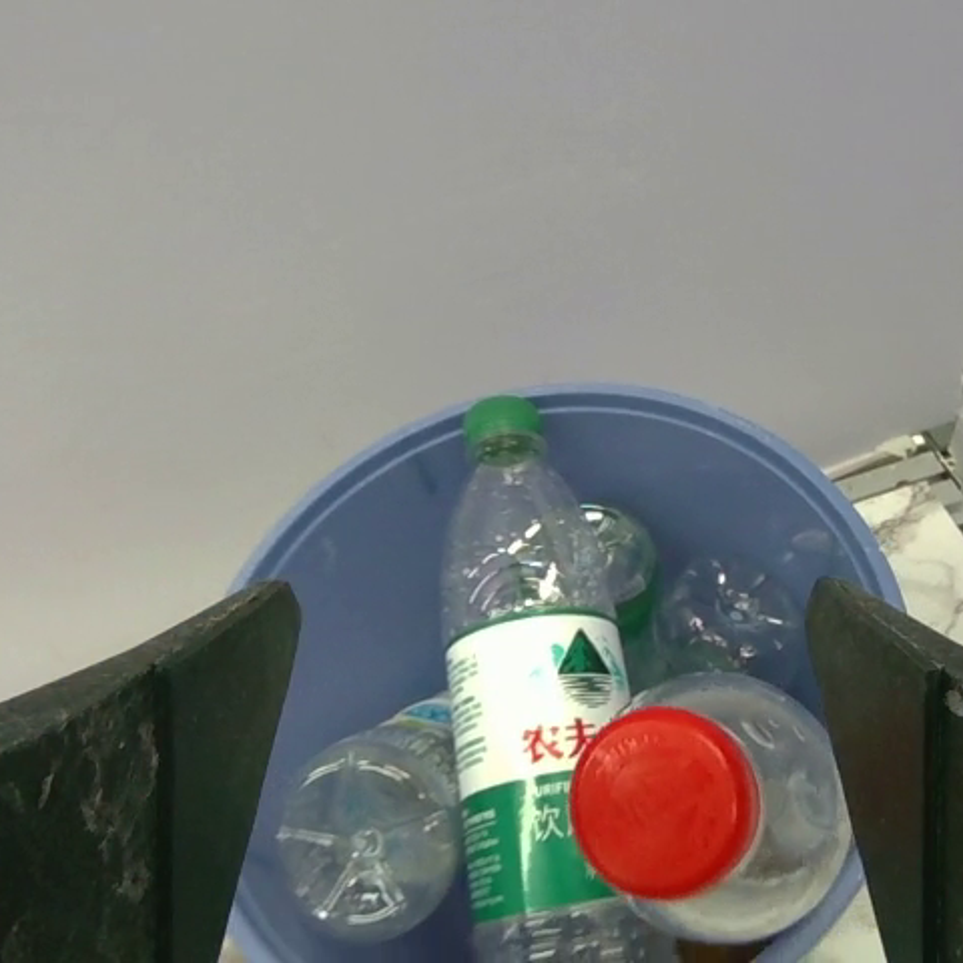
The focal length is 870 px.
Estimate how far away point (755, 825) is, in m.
0.142
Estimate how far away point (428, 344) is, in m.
0.487
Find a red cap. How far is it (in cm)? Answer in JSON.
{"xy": [665, 781], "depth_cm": 14.2}
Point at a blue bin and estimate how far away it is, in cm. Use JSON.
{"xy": [659, 456], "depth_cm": 36.3}
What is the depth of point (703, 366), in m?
0.556
